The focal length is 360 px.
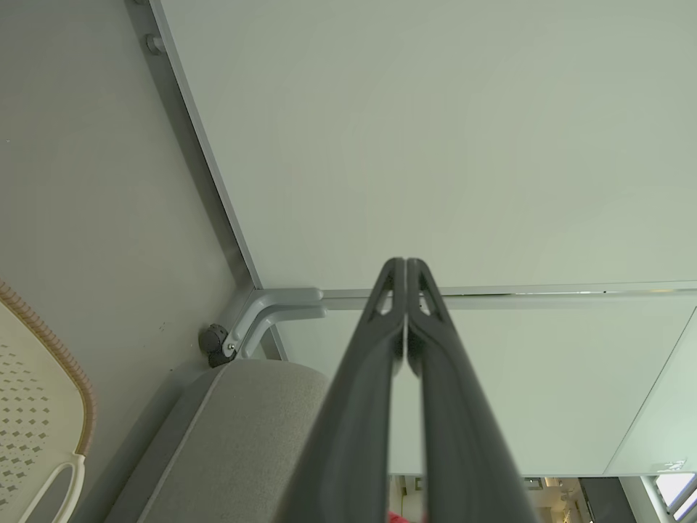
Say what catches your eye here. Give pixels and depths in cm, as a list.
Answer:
- wall panels (510,144): 65.8 cm

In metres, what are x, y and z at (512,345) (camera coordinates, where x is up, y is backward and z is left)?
(-0.251, -1.007, -0.493)

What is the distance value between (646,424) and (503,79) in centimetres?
137.3

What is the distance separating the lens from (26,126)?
51.1cm

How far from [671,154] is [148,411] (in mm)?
1137

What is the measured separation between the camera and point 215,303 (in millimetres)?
937

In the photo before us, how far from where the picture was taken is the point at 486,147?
67.1 cm

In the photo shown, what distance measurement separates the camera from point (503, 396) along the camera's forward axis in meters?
1.15

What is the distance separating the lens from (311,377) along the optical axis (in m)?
0.73

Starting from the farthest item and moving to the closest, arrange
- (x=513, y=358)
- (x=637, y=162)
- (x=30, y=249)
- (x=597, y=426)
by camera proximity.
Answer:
(x=597, y=426) > (x=513, y=358) > (x=637, y=162) > (x=30, y=249)

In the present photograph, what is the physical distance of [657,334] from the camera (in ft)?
2.97

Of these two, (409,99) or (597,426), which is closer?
(409,99)

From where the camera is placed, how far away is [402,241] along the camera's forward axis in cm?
83.8

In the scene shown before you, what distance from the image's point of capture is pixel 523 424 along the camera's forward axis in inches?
49.02

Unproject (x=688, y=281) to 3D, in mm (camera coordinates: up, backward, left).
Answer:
(-53, -768, -852)

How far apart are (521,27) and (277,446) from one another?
0.80 meters

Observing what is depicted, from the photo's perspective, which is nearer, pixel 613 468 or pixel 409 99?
pixel 409 99

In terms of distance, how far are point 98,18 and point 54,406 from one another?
60.3 centimetres
